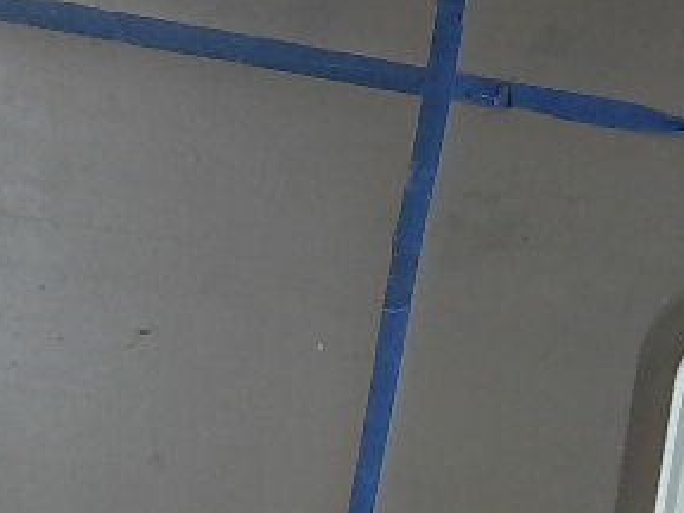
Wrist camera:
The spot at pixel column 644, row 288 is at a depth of 40.6cm.
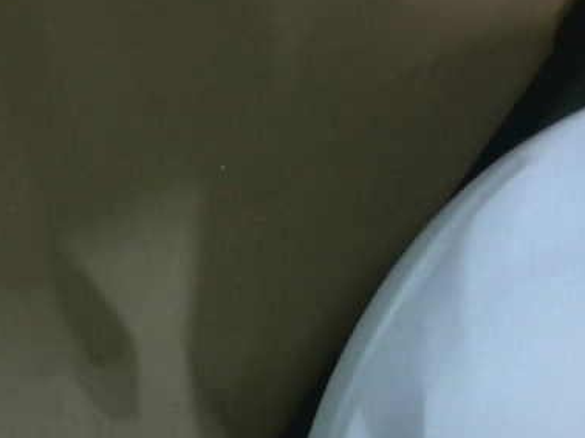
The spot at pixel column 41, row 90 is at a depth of 14.4cm.
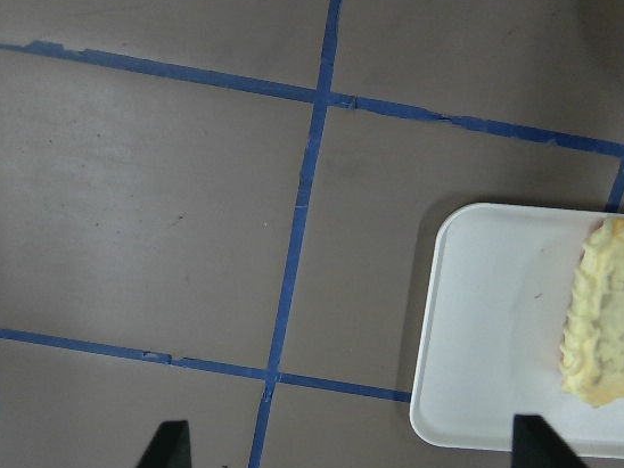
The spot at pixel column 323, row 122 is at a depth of 39.5cm.
